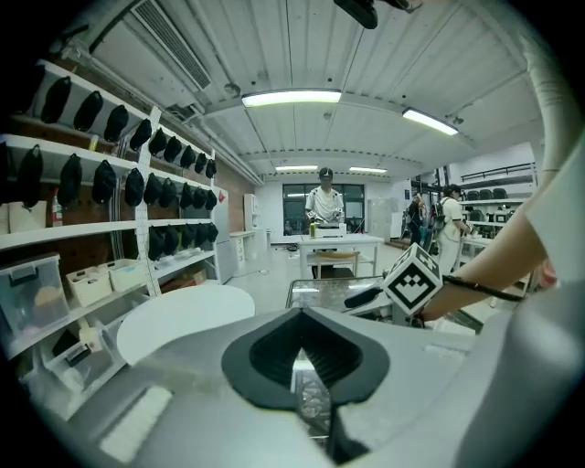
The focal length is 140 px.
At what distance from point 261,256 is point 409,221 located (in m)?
3.968

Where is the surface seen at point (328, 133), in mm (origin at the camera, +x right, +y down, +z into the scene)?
(687, -2274, 2498)

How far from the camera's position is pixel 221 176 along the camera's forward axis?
2.823 meters

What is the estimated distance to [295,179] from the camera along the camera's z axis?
14.646 feet

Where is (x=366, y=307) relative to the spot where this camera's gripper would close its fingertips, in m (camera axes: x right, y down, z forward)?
(0.117, 0.068, 0.106)

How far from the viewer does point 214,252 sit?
65.88 inches

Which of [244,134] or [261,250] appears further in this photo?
[261,250]

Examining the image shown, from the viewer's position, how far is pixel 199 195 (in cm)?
131.5

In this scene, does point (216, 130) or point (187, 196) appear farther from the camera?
point (216, 130)

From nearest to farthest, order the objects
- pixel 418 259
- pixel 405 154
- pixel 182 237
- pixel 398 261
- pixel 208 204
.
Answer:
pixel 418 259
pixel 398 261
pixel 182 237
pixel 208 204
pixel 405 154

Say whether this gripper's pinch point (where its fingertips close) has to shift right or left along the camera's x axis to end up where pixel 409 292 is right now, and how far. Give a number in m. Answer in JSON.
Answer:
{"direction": "right", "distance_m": 0.154}

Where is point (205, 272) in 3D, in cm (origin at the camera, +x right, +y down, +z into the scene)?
(-127.6, 46.8, 169.1)

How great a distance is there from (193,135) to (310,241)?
259.8 centimetres

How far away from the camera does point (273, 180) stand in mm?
4545

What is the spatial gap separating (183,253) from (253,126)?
257.6 centimetres

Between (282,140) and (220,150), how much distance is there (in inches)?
55.20

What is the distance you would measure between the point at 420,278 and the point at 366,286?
19.96 inches

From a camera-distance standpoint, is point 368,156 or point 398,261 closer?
point 398,261

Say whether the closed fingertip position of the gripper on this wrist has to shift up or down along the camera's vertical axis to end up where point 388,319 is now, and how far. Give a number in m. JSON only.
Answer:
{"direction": "down", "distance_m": 0.084}

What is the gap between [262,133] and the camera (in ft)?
8.104

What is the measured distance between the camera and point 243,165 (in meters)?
3.206

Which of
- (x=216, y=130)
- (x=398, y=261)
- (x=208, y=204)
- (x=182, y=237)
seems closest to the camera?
(x=398, y=261)

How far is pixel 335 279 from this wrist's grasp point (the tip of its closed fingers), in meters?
0.631

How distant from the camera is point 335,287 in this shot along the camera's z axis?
2.020 feet

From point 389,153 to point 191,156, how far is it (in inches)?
170.22

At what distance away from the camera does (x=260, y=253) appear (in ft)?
12.791

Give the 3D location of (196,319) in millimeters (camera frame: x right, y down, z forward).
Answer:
(-324, 261, 353)
